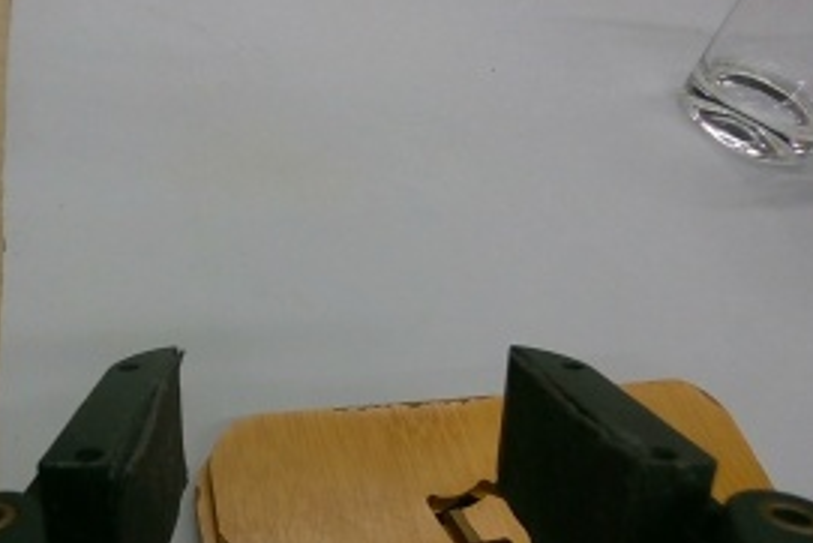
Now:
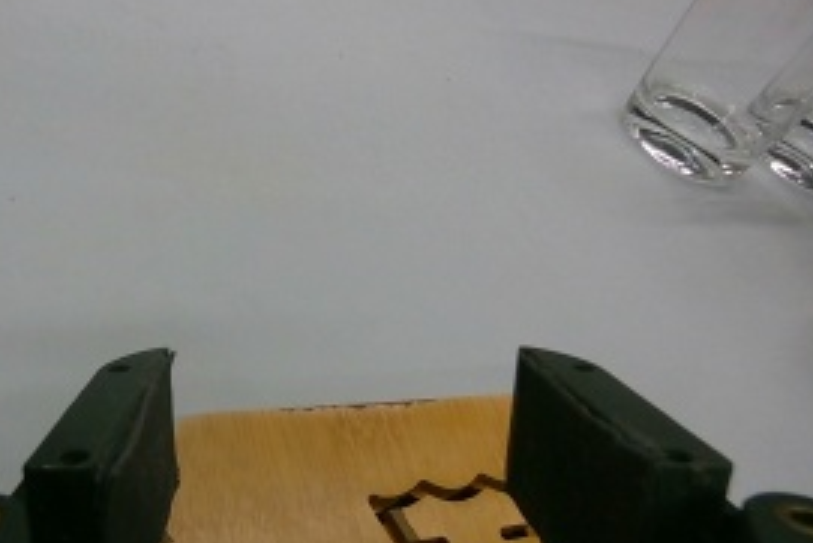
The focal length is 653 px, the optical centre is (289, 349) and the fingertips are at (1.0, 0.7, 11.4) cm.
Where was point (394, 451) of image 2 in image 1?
[452, 450]
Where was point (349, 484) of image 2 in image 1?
[406, 484]
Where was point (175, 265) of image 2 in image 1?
[220, 268]
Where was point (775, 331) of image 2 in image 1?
out of view
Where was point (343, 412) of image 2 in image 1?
[397, 410]
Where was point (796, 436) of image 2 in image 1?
out of view
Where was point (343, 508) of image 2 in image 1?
[401, 509]
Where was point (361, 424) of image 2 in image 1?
[417, 422]
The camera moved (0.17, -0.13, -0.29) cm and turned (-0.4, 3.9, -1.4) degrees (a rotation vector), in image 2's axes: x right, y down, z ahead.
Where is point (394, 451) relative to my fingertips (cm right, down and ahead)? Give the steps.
Match in image 1: (452, 450)
Lens distortion: small
Corrected for the turn = (452, 450) rotated by (0.4, -3.9, 1.4) degrees = (403, 447)
Disparity in x = 403 - 394 = 9 px, too small to triangulate
Depth by eye: about 16.1 cm
Right of the camera = (x - centre x) * depth / focal length = (394 - 289) * 16.1 / 653 = 2.6 cm
Down from the camera = (y - centre y) * depth / focal length = (451 - 349) * 16.1 / 653 = 2.5 cm
From the fingertips = (right, down, depth) - fingertips = (2.6, 2.5, 16.1) - (1.0, 0.7, 11.4) = (1.6, 1.8, 4.7) cm
Between the fingers? no
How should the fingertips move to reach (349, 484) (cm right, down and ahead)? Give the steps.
Match in image 1: (406, 484)
Lens distortion: small
Corrected for the turn = (406, 484) rotated by (0.4, -3.9, 1.4) degrees = (357, 480)
Disparity in x = 357 - 349 = 8 px, too small to triangulate
Depth by eye: about 15.3 cm
Right of the camera = (x - centre x) * depth / focal length = (349 - 289) * 15.3 / 653 = 1.4 cm
Down from the camera = (y - centre y) * depth / focal length = (484 - 349) * 15.3 / 653 = 3.2 cm
From the fingertips = (right, down, depth) - fingertips = (1.4, 3.2, 15.3) - (1.0, 0.7, 11.4) = (0.4, 2.5, 3.9) cm
Between the fingers? no
